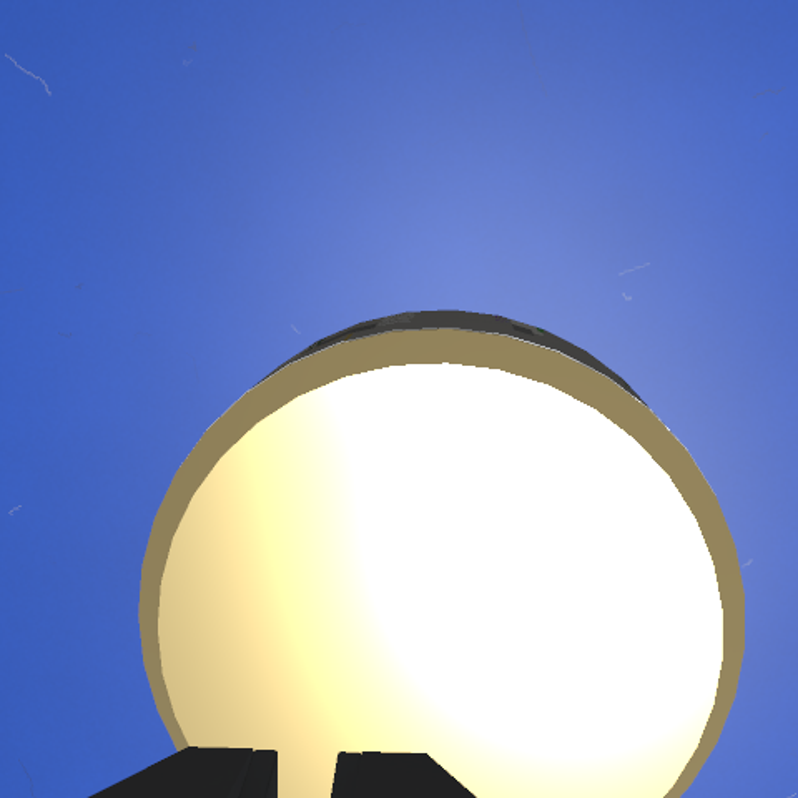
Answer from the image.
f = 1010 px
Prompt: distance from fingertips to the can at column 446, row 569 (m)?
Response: 0.041 m

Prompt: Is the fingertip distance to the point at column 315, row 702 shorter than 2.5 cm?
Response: no

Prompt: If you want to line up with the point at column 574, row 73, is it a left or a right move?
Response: right

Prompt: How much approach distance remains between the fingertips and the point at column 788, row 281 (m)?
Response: 0.068 m

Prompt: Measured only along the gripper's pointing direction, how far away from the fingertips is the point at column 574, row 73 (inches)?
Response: 2.7 in

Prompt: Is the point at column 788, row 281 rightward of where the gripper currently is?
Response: yes

